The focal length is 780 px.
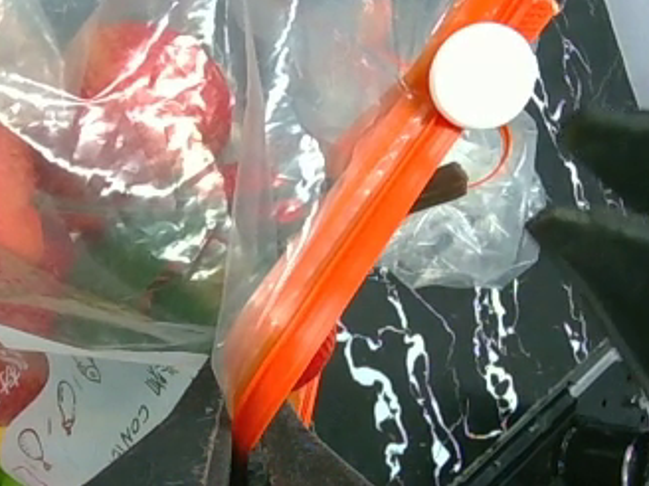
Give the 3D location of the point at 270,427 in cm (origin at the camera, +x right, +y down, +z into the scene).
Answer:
(-0.7, 2.5, 10.3)

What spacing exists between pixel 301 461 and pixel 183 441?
0.016m

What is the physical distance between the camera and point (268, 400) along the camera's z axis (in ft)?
0.361

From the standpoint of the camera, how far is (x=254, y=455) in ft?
0.312

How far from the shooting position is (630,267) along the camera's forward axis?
223 mm

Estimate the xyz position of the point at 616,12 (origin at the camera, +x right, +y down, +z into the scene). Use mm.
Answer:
(254, -201, 711)

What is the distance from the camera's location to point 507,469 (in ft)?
1.878

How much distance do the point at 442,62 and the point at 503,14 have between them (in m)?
0.012

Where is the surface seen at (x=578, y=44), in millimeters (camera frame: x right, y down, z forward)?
(206, -162, 661)

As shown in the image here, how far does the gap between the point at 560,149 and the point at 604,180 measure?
0.380m

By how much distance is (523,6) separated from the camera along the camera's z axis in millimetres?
119

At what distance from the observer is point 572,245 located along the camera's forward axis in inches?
8.90

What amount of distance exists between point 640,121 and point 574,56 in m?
0.429

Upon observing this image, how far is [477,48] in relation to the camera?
4.59 inches

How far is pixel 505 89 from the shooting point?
116 mm

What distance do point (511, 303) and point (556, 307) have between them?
53mm

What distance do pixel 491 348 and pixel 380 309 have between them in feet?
0.362

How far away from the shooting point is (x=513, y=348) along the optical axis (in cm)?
58.9
